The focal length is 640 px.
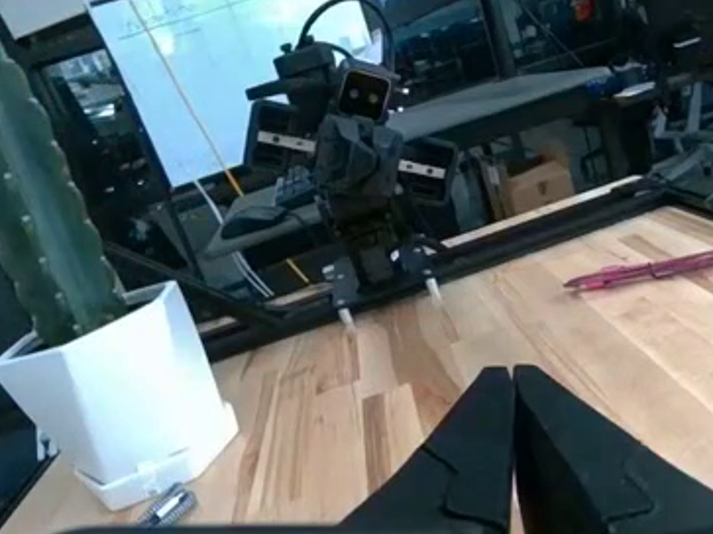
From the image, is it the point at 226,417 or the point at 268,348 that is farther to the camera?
the point at 268,348

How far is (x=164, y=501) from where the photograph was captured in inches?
19.43

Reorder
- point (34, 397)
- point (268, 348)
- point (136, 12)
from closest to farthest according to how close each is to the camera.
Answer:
point (34, 397), point (268, 348), point (136, 12)

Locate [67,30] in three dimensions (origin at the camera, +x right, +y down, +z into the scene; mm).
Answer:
(-1457, -1211, 3535)

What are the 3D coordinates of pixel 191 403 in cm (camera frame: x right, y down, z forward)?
(-13.3, 11.3, 54.7)

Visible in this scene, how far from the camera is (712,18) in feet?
7.226

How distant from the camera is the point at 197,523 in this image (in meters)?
0.474

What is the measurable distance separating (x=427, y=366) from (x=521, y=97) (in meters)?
0.801

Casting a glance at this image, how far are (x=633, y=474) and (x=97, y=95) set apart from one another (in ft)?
12.624

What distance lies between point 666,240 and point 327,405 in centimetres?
39.7

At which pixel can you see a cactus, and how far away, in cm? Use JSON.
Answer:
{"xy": [28, 193], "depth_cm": 50.2}

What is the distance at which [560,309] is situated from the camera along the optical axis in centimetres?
58.7

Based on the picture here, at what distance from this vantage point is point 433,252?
0.840 m

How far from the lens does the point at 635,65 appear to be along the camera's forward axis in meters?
2.615

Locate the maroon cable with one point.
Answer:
(651, 269)

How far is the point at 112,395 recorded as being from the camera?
0.506 m

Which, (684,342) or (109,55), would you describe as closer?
(684,342)

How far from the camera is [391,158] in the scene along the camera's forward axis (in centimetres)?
56.1

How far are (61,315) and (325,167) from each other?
24.3 cm
